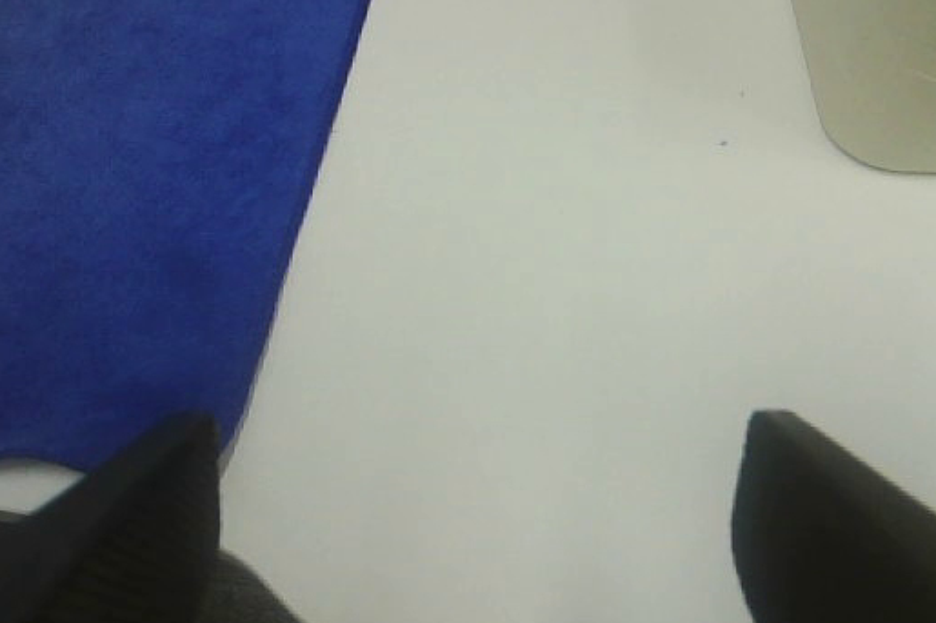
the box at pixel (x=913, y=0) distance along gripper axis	0.243 meters
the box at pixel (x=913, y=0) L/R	right
